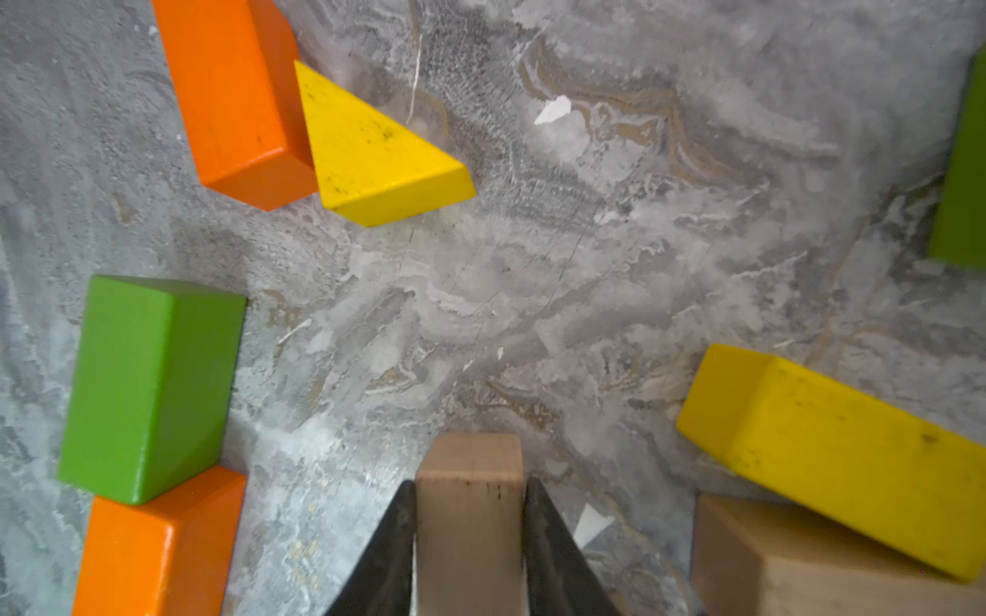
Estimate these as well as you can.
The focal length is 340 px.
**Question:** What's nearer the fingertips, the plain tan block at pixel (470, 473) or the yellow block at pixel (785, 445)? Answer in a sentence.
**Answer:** The closer one is the plain tan block.

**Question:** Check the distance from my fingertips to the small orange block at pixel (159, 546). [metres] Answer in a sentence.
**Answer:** It's 0.096 meters.

